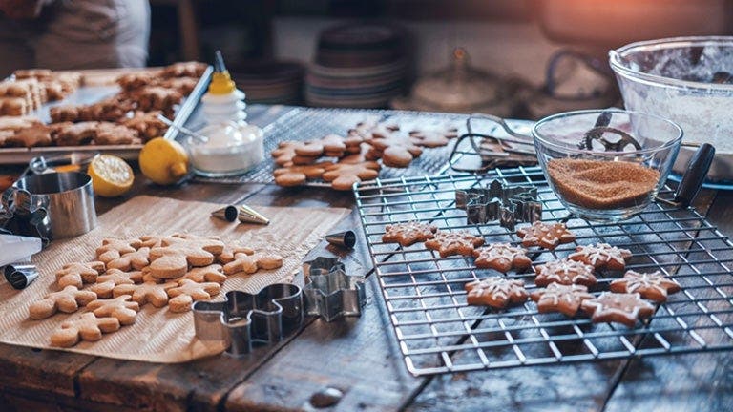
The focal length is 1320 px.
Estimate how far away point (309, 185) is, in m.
1.448
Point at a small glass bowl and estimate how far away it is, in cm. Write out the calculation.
Pixel: (604, 167)
Edges: (539, 161), (675, 157)
Size in the image = √((675 - 539)² + (161 - 157)²) = 136 px
True size ≈ 13.0 cm
Distance = focal length × true size / size in the image = 1320 × 13.0 / 136 = 126.2 cm
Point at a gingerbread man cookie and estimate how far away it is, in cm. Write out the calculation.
Pixel: (182, 255)
Edges: (149, 266), (222, 243)
Size in the image = √((222 - 149)² + (266 - 243)²) = 77 px
True size ≈ 7.2 cm
Distance = focal length × true size / size in the image = 1320 × 7.2 / 77 = 123.4 cm
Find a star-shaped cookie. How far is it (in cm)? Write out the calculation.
Pixel: (617, 308)
Edges: (580, 307), (653, 309)
Size in the image = √((653 - 580)² + (309 - 307)²) = 73 px
True size ≈ 5.9 cm
Distance = focal length × true size / size in the image = 1320 × 5.9 / 73 = 106.7 cm
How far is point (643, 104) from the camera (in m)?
1.409
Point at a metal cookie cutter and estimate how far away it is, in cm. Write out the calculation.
Pixel: (250, 317)
Edges: (195, 328), (303, 306)
Size in the image = √((303 - 195)² + (328 - 306)²) = 110 px
True size ≈ 9.2 cm
Distance = focal length × true size / size in the image = 1320 × 9.2 / 110 = 110.4 cm
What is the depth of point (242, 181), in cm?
148.3
